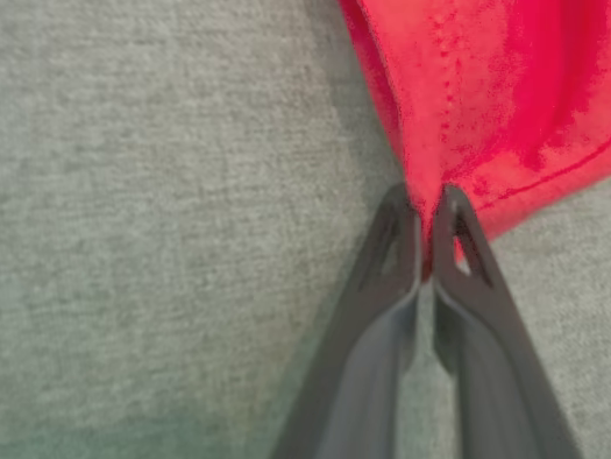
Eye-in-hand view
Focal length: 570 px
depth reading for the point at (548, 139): 11.0 centimeters
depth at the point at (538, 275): 10.8 centimeters
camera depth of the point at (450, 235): 9.0 centimeters
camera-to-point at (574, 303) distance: 10.9 centimeters
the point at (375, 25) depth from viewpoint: 9.8 centimeters
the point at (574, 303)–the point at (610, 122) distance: 3.8 centimeters
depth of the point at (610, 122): 10.8 centimeters
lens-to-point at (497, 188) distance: 10.5 centimeters
